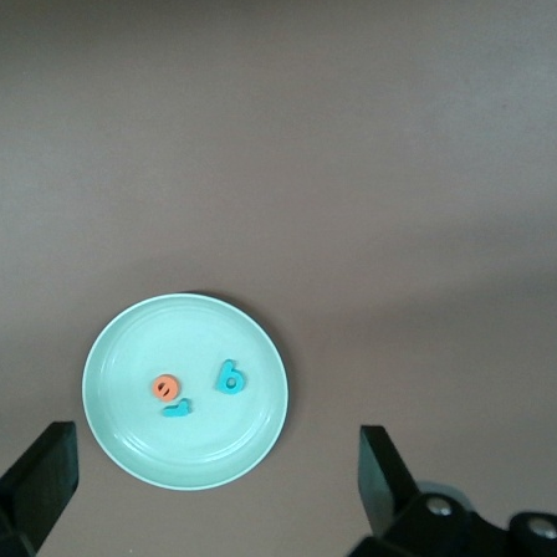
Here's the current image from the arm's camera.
gripper tip distance to the green plate seen at (228, 451) ... 35.3cm.
